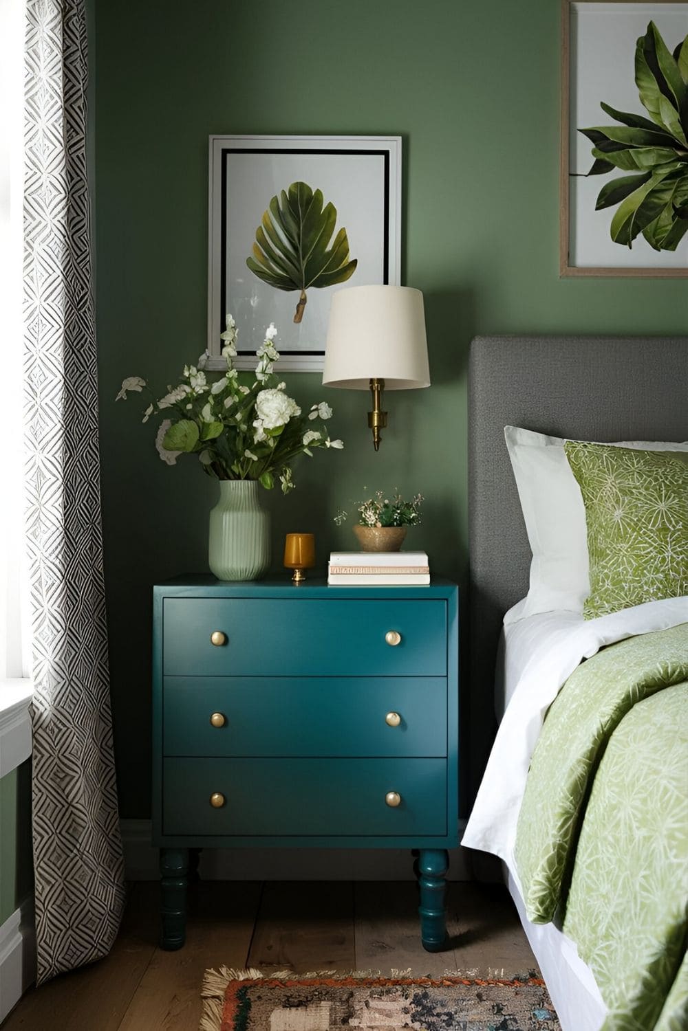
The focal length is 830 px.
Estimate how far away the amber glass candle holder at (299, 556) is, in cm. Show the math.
Opposite edges: (299, 533), (299, 584)
Physical size: about 12.7 cm
Size in the image = 584 - 533 = 51 px
Depth = focal length * physical size / size in the image = 830 * 12.7 / 51 = 206.7 cm
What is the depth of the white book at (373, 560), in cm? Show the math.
Opposite edges: (329, 559), (428, 559)
Physical size: about 23.3 cm
Size in the image = 428 - 329 = 99 px
Depth = focal length * physical size / size in the image = 830 * 23.3 / 99 = 195.3 cm
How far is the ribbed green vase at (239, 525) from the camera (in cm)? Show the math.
Opposite edges: (239, 480), (239, 582)
Physical size: about 25.3 cm
Size in the image = 582 - 480 = 102 px
Depth = focal length * physical size / size in the image = 830 * 25.3 / 102 = 205.9 cm
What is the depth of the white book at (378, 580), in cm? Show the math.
Opposite edges: (327, 581), (430, 579)
Physical size: about 24.0 cm
Size in the image = sqrt((430 - 327)^2 + (581 - 579)^2) = 103 px
Depth = focal length * physical size / size in the image = 830 * 24.0 / 103 = 193.4 cm
